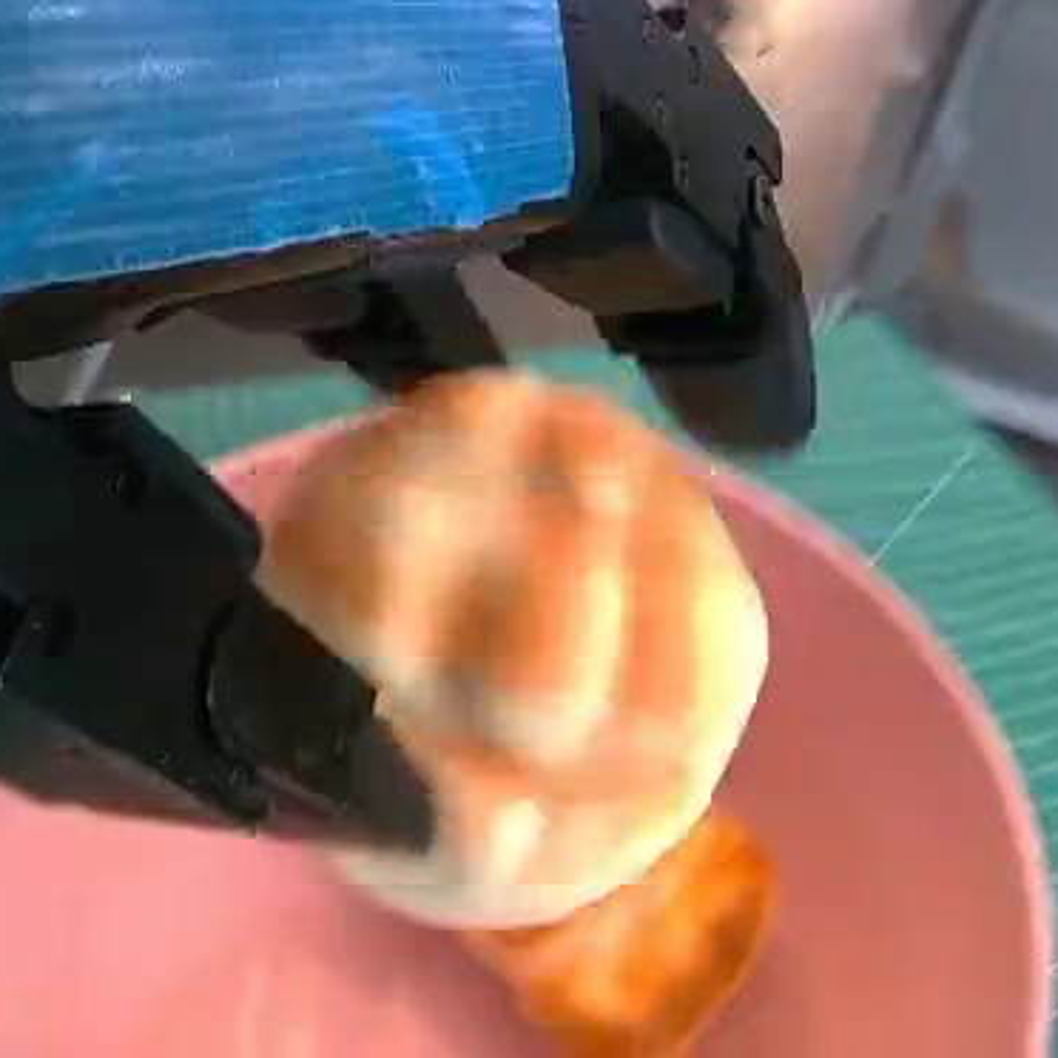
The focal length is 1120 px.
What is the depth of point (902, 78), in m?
1.093
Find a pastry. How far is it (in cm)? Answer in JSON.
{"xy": [647, 965], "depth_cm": 23.2}
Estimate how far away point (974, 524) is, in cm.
41.7
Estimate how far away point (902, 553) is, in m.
0.400
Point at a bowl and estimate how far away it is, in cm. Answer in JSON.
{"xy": [917, 814], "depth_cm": 23.9}
